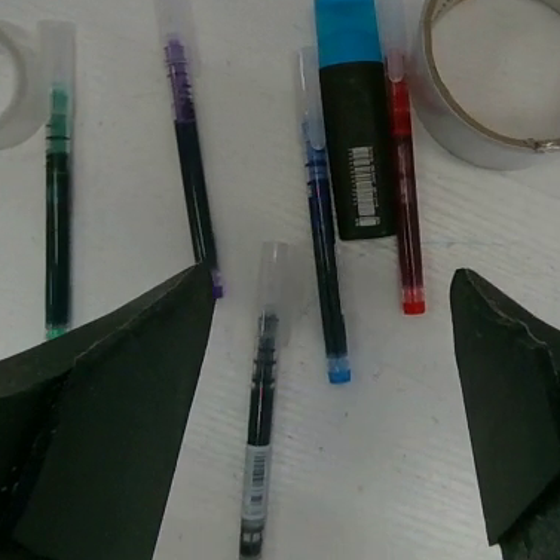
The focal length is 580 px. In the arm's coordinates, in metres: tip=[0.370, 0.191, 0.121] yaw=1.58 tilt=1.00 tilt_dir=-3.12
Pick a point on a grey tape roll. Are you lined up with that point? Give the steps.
Grey tape roll: at (534, 48)
Going straight down, the gripper lands at: (343, 284)
Gap right in the image ≈ 0.083 m
Gap up in the image ≈ 0.105 m
Image right, in the arm's axes = (cos(yaw), sin(yaw)) = (cos(1.58), sin(1.58)) = (-0.009, 1.000)
Image up, in the arm's axes = (-sin(yaw), cos(yaw)) = (-1.000, -0.009)
Move = gap right × image right + gap up × image up = 0.083 × (-0.009, 1.000) + 0.105 × (-1.000, -0.009) = (-0.106, 0.082) m
Goal = tip + move = (0.370, 0.191) + (-0.106, 0.082) = (0.264, 0.273) m
Distance to move = √((-0.106)² + 0.082²) = 0.134 m
Lined up (within 0.02 m)? 0.134 ≥ 0.02, so no
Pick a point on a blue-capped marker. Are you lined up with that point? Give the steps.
Blue-capped marker: at (352, 150)
Going straight down, the gripper lands at: (343, 284)
Gap right in the image ≈ 0.004 m
Gap up in the image ≈ 0.055 m
Image right, in the arm's axes = (cos(yaw), sin(yaw)) = (cos(1.58), sin(1.58)) = (-0.009, 1.000)
Image up, in the arm's axes = (-sin(yaw), cos(yaw)) = (-1.000, -0.009)
Move = gap right × image right + gap up × image up = 0.004 × (-0.009, 1.000) + 0.055 × (-1.000, -0.009) = (-0.055, 0.004) m
Goal = tip + move = (0.370, 0.191) + (-0.055, 0.004) = (0.315, 0.195) m
Distance to move = √((-0.055)² + 0.004²) = 0.055 m
Lined up (within 0.02 m)? 0.055 ≥ 0.02, so no
